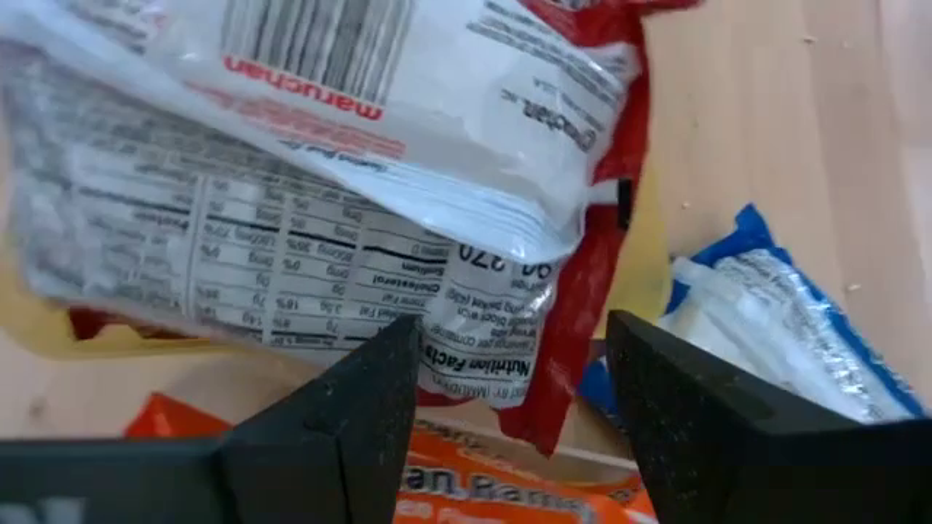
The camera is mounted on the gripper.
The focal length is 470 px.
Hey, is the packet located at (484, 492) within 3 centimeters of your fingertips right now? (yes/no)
no
